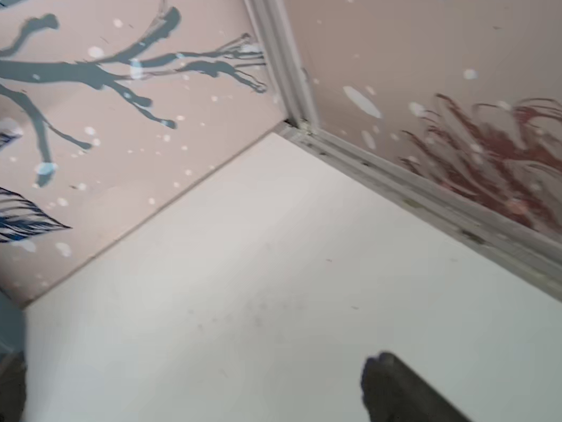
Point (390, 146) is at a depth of 55.6 centimetres.
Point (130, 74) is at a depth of 51.0 centimetres.
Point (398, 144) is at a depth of 53.9 centimetres.
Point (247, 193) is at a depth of 53.8 centimetres.
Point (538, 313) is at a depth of 34.6 centimetres.
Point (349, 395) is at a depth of 33.3 centimetres.
